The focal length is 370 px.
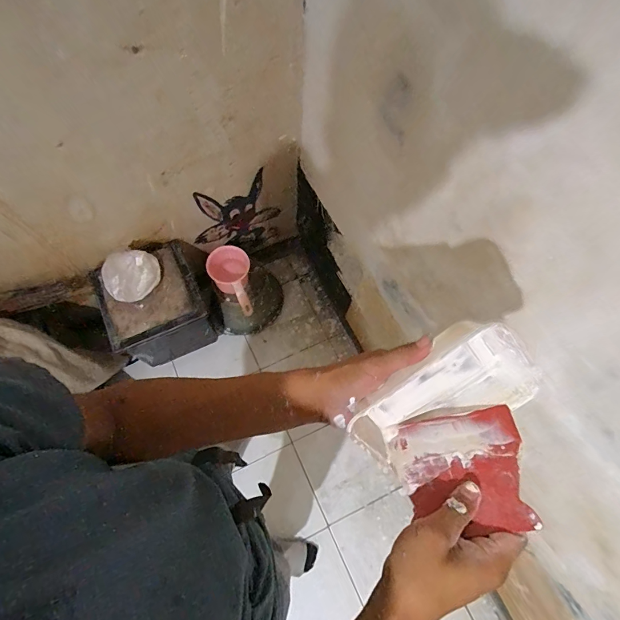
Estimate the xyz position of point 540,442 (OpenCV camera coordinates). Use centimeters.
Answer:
(39.9, 23.1, 65.0)

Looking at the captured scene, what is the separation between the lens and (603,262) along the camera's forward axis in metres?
0.418

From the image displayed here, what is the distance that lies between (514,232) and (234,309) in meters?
0.924

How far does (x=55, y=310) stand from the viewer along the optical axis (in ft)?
3.496

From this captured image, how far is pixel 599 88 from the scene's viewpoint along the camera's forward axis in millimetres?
356

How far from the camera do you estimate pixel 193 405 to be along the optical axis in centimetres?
35.2

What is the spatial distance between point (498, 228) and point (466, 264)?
0.105 meters

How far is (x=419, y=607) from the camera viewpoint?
29.1 cm

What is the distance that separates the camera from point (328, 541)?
3.945 feet

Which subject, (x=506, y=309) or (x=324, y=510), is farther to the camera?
(x=324, y=510)

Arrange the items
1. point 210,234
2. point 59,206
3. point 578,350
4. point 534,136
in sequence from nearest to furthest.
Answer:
point 534,136, point 578,350, point 59,206, point 210,234

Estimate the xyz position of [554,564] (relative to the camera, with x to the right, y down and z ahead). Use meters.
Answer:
(0.491, 0.513, 0.748)

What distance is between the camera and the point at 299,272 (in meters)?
1.528

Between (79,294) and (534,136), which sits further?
(79,294)

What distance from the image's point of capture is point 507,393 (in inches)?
14.78

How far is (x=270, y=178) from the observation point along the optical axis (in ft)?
3.813

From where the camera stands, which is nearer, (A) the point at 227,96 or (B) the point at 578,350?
(B) the point at 578,350

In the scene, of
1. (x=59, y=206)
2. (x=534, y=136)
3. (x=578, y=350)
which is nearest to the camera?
(x=534, y=136)

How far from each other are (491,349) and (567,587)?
0.702 metres

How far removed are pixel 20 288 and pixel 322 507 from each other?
113.1 centimetres

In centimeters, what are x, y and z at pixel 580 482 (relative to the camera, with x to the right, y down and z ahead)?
(42.7, 27.3, 59.4)

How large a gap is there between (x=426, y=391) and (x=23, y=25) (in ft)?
2.355

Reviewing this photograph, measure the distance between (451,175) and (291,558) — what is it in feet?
3.755
